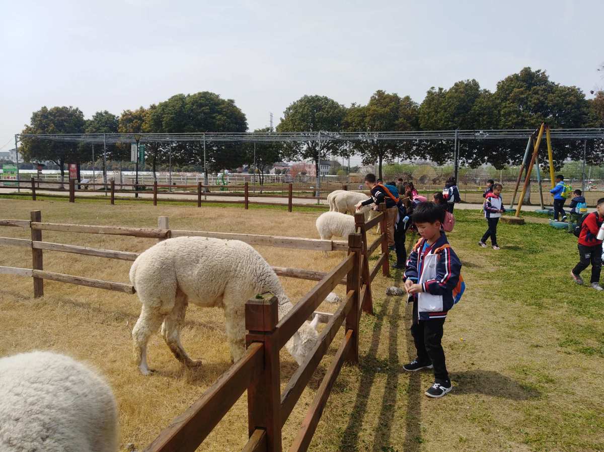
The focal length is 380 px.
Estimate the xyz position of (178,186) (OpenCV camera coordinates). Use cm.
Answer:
(-627, -199, 1950)

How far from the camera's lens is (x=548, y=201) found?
2358cm

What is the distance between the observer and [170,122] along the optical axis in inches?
1453

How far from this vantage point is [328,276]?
9.86 feet

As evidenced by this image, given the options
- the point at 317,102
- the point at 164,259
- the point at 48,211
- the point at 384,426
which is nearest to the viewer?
the point at 384,426

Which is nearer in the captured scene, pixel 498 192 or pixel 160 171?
pixel 498 192

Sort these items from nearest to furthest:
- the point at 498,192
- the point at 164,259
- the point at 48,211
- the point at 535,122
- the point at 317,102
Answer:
1. the point at 164,259
2. the point at 498,192
3. the point at 48,211
4. the point at 535,122
5. the point at 317,102

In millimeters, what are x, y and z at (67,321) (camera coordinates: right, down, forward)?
(-3217, 1314, 5246)

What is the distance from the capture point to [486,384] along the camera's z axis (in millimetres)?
3754

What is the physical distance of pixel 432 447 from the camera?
2.85 meters

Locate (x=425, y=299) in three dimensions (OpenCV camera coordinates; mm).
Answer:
(1109, 657, 3436)

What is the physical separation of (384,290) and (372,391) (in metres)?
3.32

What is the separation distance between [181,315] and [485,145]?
81.6 ft

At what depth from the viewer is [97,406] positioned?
1.97 meters

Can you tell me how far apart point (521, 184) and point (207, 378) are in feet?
104

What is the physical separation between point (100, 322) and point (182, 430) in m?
4.83

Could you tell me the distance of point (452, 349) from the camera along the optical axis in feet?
15.0

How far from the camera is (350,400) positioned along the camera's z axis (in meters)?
3.45

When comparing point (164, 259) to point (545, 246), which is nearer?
point (164, 259)

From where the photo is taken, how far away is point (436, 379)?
3.60 metres

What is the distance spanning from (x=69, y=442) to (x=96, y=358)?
2.99 meters

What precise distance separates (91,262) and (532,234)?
12460 mm

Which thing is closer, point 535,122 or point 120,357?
point 120,357
